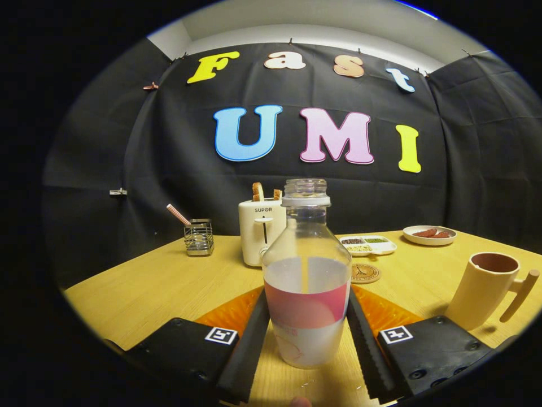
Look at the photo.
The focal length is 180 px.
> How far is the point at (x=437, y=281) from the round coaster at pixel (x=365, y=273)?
15.9 centimeters
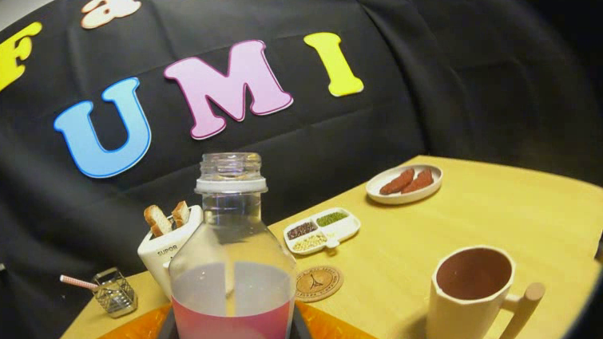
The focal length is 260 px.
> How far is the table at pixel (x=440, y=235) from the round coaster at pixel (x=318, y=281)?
24.9 centimeters
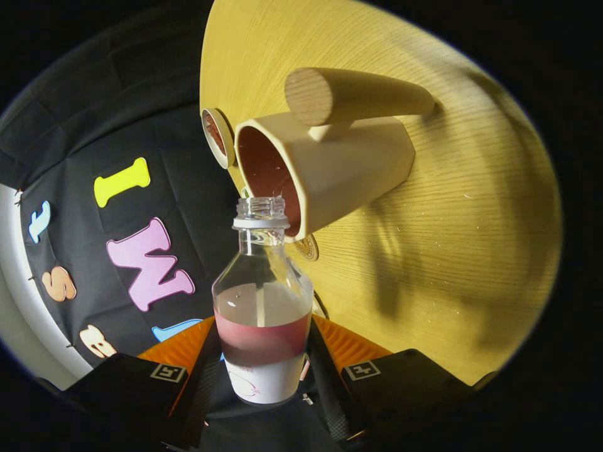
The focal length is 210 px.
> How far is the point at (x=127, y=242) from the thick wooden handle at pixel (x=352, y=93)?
90.3 centimeters
